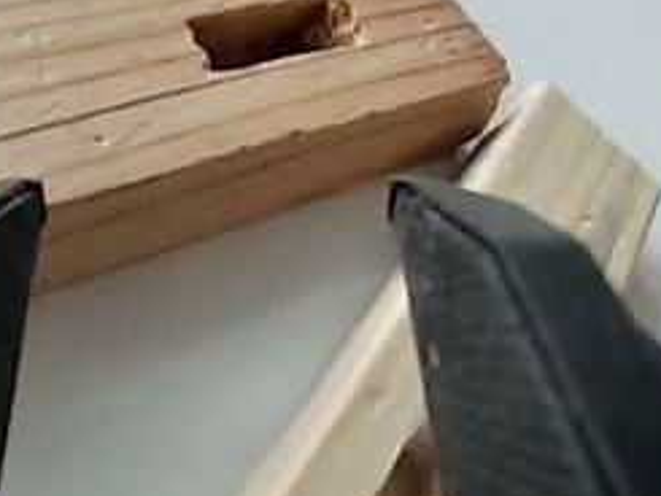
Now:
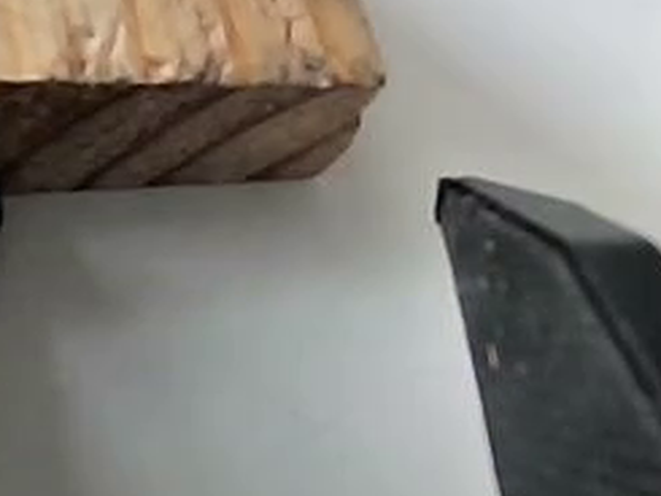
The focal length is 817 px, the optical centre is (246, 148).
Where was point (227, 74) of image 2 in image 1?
moved
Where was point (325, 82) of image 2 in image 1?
moved
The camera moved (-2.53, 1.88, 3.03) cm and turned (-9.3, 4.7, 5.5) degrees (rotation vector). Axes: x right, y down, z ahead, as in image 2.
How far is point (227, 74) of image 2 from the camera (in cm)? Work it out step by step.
In image 1: it moved, so can't triangulate
Estimated depth ≈ 8.5 cm
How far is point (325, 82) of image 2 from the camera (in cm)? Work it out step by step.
In image 1: it moved, so can't triangulate
Estimated depth ≈ 8.9 cm
